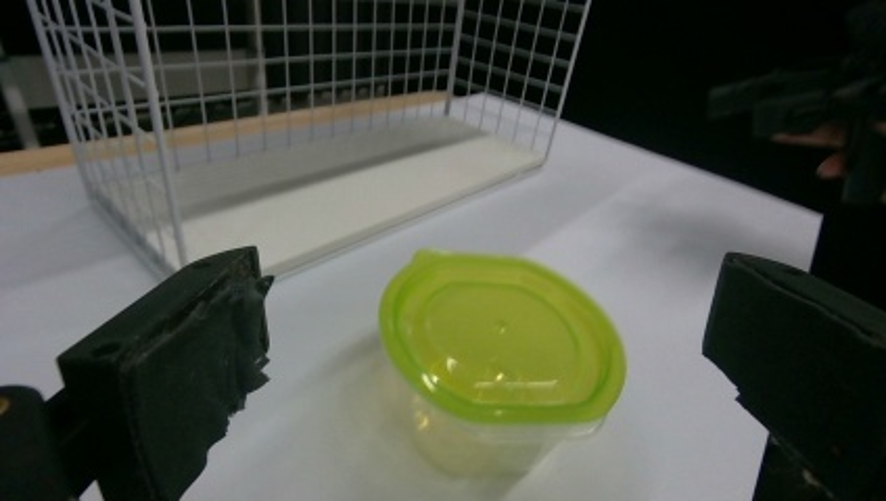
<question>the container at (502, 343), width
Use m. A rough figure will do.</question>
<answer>0.10</answer>
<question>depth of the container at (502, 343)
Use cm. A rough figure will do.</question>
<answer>19</answer>
